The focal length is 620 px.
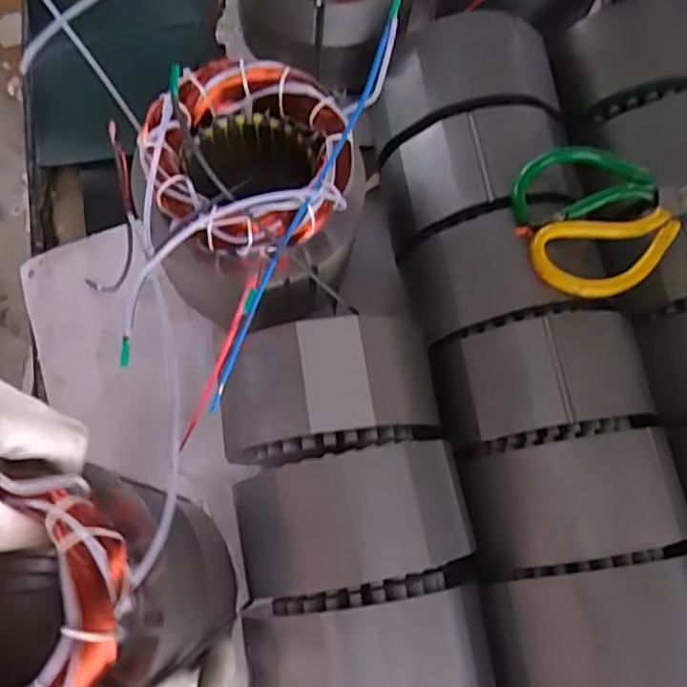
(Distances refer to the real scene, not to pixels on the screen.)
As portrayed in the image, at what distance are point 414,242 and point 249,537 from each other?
0.765 ft

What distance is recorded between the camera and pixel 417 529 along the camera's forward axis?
0.354 metres

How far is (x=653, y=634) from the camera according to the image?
16.52 inches

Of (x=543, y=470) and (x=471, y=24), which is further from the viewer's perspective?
(x=471, y=24)

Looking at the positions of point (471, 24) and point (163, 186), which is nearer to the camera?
point (163, 186)

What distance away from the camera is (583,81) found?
488 mm

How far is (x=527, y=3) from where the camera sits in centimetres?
51.6

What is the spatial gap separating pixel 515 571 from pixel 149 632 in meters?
0.217

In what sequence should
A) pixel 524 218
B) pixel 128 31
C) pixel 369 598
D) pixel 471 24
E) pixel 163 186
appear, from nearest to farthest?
pixel 369 598
pixel 163 186
pixel 524 218
pixel 471 24
pixel 128 31

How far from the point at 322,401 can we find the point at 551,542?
0.164 meters

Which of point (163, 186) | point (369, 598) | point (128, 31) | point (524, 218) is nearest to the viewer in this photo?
point (369, 598)

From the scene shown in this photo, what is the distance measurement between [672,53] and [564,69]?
7.7cm

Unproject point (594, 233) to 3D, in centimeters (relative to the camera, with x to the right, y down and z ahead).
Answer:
(16.8, -7.4, 41.3)

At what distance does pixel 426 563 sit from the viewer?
0.348m

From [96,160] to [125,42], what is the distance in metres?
0.225

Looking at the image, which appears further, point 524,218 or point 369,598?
point 524,218

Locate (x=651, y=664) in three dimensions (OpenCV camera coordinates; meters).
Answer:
(0.204, 0.213, 0.409)

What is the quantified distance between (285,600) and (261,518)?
0.049 meters

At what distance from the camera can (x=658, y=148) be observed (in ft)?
1.451

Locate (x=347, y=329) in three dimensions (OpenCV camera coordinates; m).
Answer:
(0.003, -0.009, 0.387)

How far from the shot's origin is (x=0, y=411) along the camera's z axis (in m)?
0.312

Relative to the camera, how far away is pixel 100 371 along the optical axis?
0.529 meters

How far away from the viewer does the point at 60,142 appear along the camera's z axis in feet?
1.871
